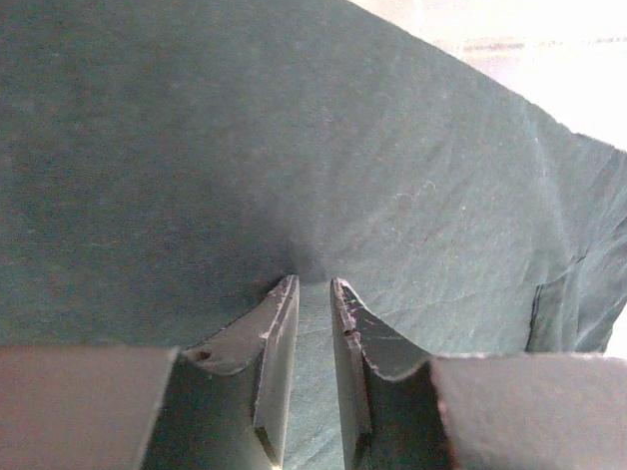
Depth check: is the black shirt seen at column 196, row 144 in front of the point at column 361, row 133 from the camera's point of view? Write 1 for yes and 0 for no. 1
hey which is further back, the point at column 463, row 340 or the point at column 283, row 399 point at column 463, row 340
Which is further off, the point at column 35, row 86 or the point at column 197, row 153? point at column 197, row 153
Give the 3D distance separating the black shirt seen at column 196, row 144 and the point at column 463, row 340. Use centimeters. 22.0
Estimate depth: the point at column 93, row 56. Use centimeters. 9.0
What depth does the camera see the point at column 55, row 67 at, in centimeters? 8.7
How far does the point at column 55, row 67 sit from the point at column 93, row 56, in centimeters? 0.8
